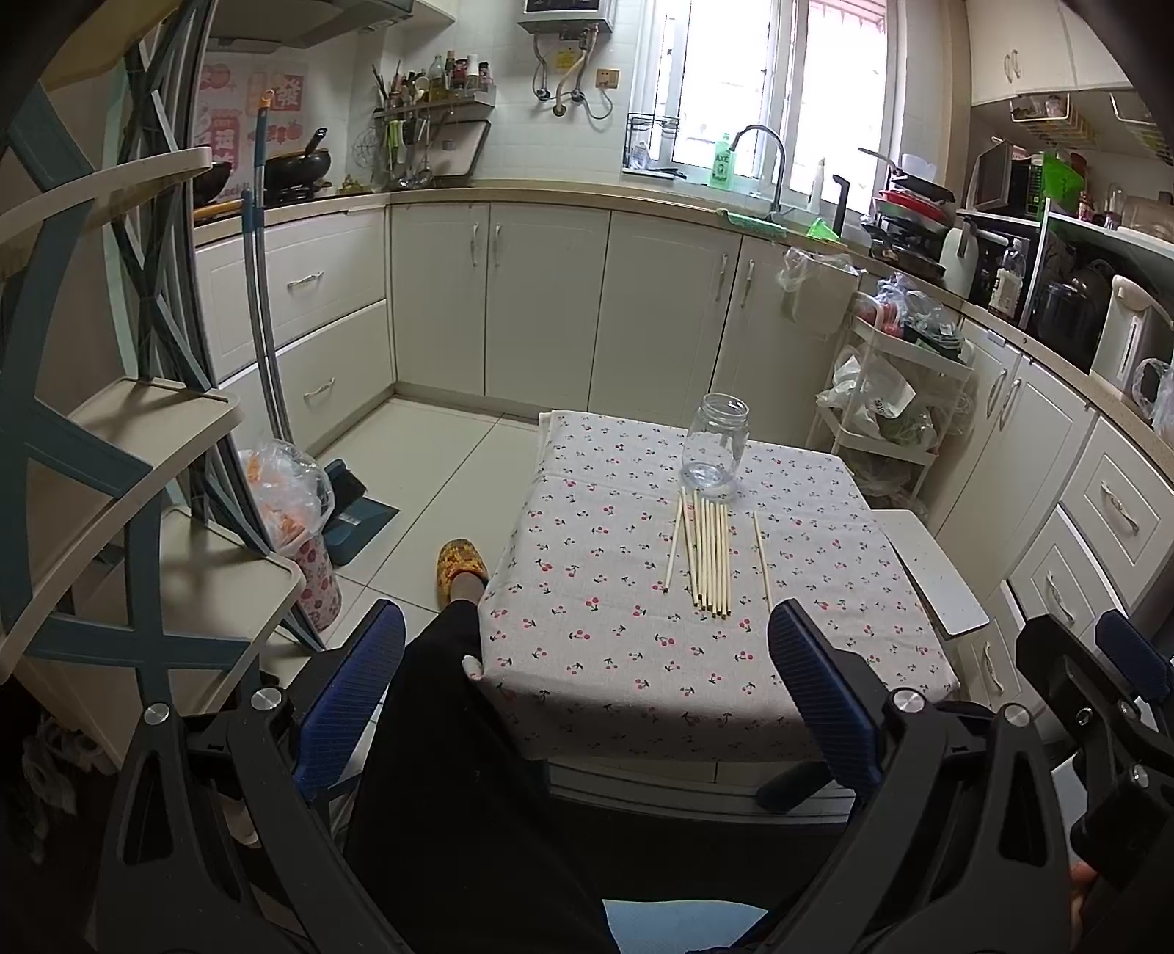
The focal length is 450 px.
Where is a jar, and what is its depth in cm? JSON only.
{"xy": [719, 432], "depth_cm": 57.6}
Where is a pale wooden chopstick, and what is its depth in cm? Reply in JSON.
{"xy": [679, 498], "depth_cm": 59.7}
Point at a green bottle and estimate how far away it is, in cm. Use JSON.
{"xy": [723, 157], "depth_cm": 135.5}
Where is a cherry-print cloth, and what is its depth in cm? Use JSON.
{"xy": [596, 660], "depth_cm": 37.8}
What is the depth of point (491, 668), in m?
0.357
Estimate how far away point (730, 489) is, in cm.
62.8
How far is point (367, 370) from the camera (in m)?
1.397
